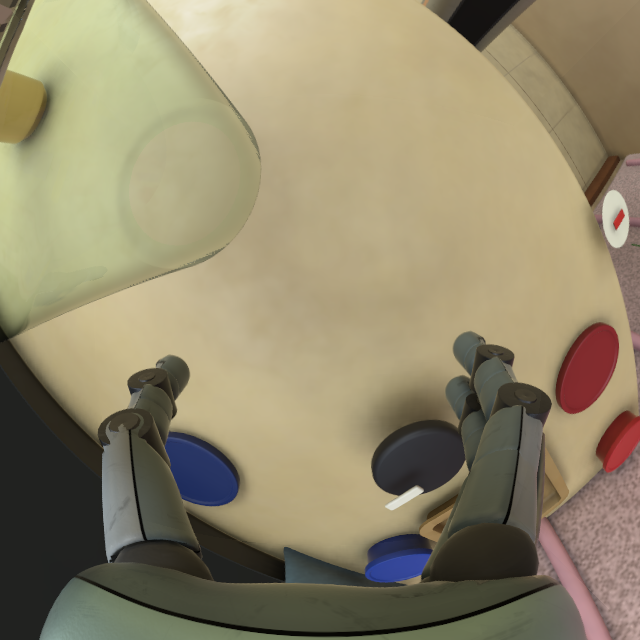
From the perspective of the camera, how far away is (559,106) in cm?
78.3

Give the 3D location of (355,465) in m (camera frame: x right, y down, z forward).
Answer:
(0.032, 0.129, 0.232)

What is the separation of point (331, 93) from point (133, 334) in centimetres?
22.9

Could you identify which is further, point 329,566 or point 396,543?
point 329,566

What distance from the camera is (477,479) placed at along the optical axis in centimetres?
4.5

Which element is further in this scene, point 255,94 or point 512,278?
point 512,278

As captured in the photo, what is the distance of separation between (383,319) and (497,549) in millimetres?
168

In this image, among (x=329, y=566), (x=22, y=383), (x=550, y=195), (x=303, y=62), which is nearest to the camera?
(x=303, y=62)

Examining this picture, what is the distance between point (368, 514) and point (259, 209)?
306mm

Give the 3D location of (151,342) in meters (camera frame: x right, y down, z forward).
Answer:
(-0.132, 0.018, 0.199)

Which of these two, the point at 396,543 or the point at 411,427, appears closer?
the point at 411,427

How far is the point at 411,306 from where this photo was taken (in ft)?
0.616

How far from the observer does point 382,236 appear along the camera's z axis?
0.572 ft

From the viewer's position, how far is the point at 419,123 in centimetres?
15.0

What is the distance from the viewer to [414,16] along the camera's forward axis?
11.9cm

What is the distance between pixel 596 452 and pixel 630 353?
157 mm

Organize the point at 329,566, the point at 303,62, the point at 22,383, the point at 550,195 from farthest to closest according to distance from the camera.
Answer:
the point at 329,566
the point at 22,383
the point at 550,195
the point at 303,62

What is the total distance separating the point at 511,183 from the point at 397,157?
89 mm

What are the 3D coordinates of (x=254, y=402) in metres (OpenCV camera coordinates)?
(-0.051, 0.064, 0.212)

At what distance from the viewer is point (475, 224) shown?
6.67 inches

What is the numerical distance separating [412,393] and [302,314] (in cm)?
10.4

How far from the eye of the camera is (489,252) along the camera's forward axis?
175 millimetres

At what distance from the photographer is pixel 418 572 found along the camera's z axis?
261 mm
